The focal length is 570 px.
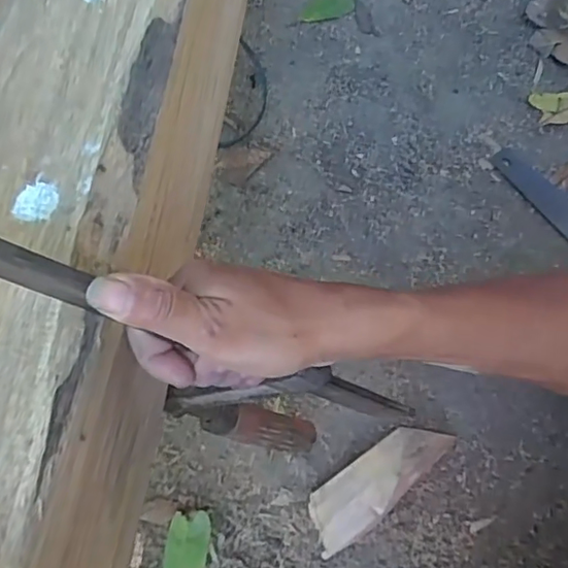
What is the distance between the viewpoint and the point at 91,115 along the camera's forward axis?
0.325m

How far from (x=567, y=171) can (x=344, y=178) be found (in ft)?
0.949

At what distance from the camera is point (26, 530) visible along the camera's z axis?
0.886ft

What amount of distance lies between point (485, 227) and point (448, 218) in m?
0.046

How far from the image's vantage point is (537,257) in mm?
672

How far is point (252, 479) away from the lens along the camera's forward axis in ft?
2.062

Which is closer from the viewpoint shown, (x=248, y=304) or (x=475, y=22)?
(x=248, y=304)

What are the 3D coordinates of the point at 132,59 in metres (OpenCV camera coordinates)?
(-0.090, -0.135, 0.336)

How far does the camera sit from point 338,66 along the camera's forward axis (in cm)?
77.4

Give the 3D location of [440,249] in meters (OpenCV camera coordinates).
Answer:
(0.192, -0.043, 0.686)

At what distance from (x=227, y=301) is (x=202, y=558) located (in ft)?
1.342

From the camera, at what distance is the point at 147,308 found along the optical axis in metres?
0.277

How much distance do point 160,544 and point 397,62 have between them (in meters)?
0.646

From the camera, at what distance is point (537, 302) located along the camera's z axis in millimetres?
315

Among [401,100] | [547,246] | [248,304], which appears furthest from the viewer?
[401,100]

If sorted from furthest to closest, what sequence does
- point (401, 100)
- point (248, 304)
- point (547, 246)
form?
point (401, 100), point (547, 246), point (248, 304)

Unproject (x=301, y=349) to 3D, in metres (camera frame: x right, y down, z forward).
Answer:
(0.010, 0.031, 0.297)

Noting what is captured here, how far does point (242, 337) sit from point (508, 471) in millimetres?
440

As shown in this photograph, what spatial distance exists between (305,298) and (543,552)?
17.69 inches

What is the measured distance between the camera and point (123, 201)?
322 millimetres

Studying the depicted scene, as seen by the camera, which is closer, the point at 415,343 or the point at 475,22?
the point at 415,343

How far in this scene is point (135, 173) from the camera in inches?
12.90

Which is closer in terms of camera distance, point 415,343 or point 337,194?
point 415,343
